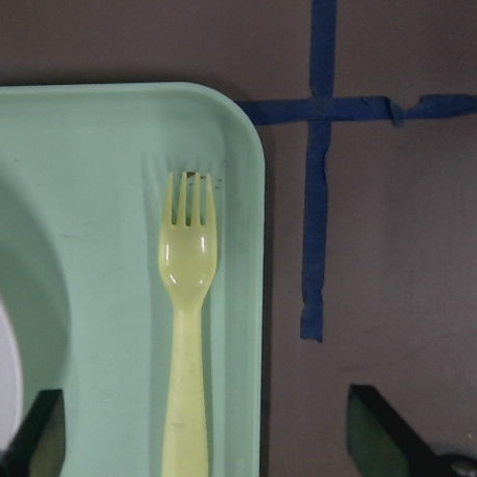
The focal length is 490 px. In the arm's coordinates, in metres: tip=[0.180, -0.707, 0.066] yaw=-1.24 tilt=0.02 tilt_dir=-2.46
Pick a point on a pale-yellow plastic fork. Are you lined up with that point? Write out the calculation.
Pale-yellow plastic fork: pixel (187, 246)
Where the gripper would land: (194, 341)
Error right in the picture ≈ -0.003 m
Error up in the picture ≈ 0.044 m
Picture right, in the arm's axes = (cos(yaw), sin(yaw)) = (cos(-1.24), sin(-1.24)) = (0.325, -0.946)
Picture up, in the arm's axes = (-sin(yaw), cos(yaw)) = (0.946, 0.325)
Move = error right · picture right + error up · picture up = -0.003 · (0.325, -0.946) + 0.044 · (0.946, 0.325) = (0.041, 0.017) m
New position = tip + move = (0.180, -0.707) + (0.041, 0.017) = (0.221, -0.690) m
Distance to move = √(0.041² + 0.017²) = 0.044 m
Lined up (within 0.02 m)? 0.044 ≥ 0.02, so no
